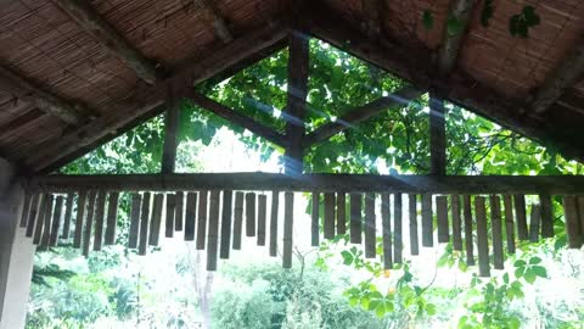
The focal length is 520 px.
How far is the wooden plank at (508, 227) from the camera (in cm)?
262.3
